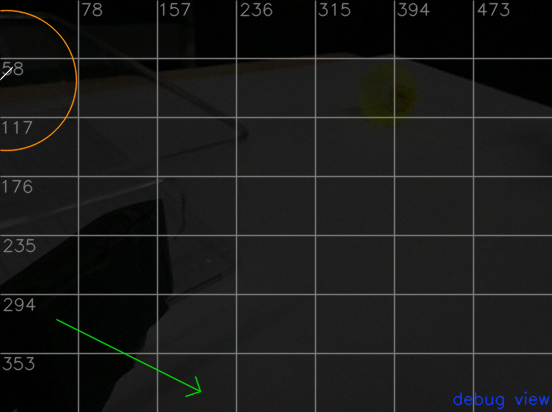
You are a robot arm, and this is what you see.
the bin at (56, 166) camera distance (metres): 0.26
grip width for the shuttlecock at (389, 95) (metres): 0.06
